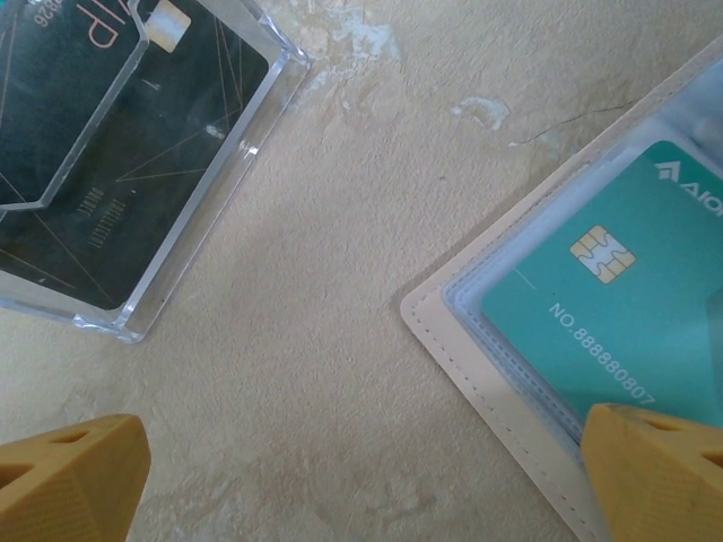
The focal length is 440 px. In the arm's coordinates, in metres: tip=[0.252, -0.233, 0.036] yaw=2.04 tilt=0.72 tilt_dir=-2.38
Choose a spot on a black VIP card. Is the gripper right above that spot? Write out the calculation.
Black VIP card: pixel (88, 247)
Where the gripper would land: (381, 418)
Gap right in the image ≈ -0.077 m
Gap up in the image ≈ 0.045 m
Image right, in the arm's axes = (cos(yaw), sin(yaw)) = (cos(2.04), sin(2.04)) = (-0.452, 0.892)
Image up, in the arm's axes = (-sin(yaw), cos(yaw)) = (-0.892, -0.452)
Move = gap right × image right + gap up × image up = -0.077 × (-0.452, 0.892) + 0.045 × (-0.892, -0.452) = (-0.005, -0.089) m
Goal = tip + move = (0.252, -0.233) + (-0.005, -0.089) = (0.247, -0.322) m
Length of the move = √((-0.005)² + (-0.089)²) = 0.089 m
Lined up (within 0.02 m)? 0.089 ≥ 0.02, so no
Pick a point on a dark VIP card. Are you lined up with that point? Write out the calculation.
Dark VIP card: pixel (66, 50)
Where the gripper would land: (381, 418)
Gap right in the image ≈ -0.069 m
Gap up in the image ≈ 0.089 m
Image right, in the arm's axes = (cos(yaw), sin(yaw)) = (cos(2.04), sin(2.04)) = (-0.452, 0.892)
Image up, in the arm's axes = (-sin(yaw), cos(yaw)) = (-0.892, -0.452)
Move = gap right × image right + gap up × image up = -0.069 × (-0.452, 0.892) + 0.089 × (-0.892, -0.452) = (-0.048, -0.102) m
Goal = tip + move = (0.252, -0.233) + (-0.048, -0.102) = (0.204, -0.335) m
Length of the move = √((-0.048)² + (-0.102)²) = 0.113 m
Lined up (within 0.02 m)? 0.113 ≥ 0.02, so no
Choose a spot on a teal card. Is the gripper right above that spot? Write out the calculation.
Teal card: pixel (611, 307)
Where the gripper would land: (381, 418)
Gap right in the image ≈ 0.053 m
Gap up in the image ≈ 0.026 m
Image right, in the arm's axes = (cos(yaw), sin(yaw)) = (cos(2.04), sin(2.04)) = (-0.452, 0.892)
Image up, in the arm's axes = (-sin(yaw), cos(yaw)) = (-0.892, -0.452)
Move = gap right × image right + gap up × image up = 0.053 × (-0.452, 0.892) + 0.026 × (-0.892, -0.452) = (-0.047, 0.036) m
Goal = tip + move = (0.252, -0.233) + (-0.047, 0.036) = (0.205, -0.197) m
Length of the move = √((-0.047)² + 0.036²) = 0.059 m
Lined up (within 0.02 m)? 0.059 ≥ 0.02, so no
